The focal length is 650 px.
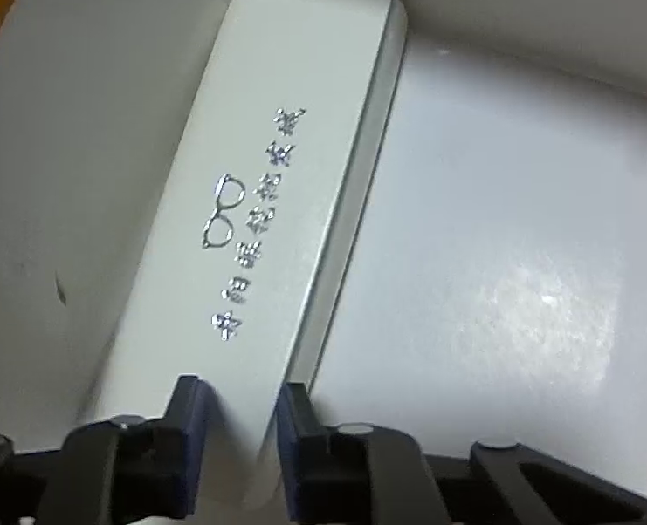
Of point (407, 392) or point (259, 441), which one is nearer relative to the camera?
point (259, 441)

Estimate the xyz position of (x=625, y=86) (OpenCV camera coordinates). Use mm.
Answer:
(90, -50, 172)

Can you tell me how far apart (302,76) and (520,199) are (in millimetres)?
71

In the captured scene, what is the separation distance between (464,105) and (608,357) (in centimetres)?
8.4

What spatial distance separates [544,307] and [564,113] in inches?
2.23

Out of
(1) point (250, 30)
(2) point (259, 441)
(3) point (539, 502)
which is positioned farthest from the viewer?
(1) point (250, 30)

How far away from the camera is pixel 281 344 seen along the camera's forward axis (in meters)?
0.16

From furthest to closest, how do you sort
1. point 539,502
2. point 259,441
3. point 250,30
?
point 250,30
point 259,441
point 539,502

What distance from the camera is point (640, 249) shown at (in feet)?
0.57

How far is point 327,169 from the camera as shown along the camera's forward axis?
16.5cm

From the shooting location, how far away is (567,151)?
18.0 cm

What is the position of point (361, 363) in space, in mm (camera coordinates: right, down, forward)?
(11, 29, 186)

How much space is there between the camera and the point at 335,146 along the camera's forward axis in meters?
0.17

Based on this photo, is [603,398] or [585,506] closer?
[585,506]

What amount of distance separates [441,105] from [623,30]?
0.06m

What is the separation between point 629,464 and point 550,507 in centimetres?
10.4

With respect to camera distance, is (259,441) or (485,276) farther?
(485,276)

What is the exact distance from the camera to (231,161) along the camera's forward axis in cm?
17.4

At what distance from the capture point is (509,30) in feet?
0.56

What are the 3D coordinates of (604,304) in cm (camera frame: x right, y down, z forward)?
(8.0, 1.2, 17.3)

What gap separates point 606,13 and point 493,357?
0.10m

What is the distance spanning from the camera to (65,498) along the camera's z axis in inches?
2.85

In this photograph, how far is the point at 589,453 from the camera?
167mm
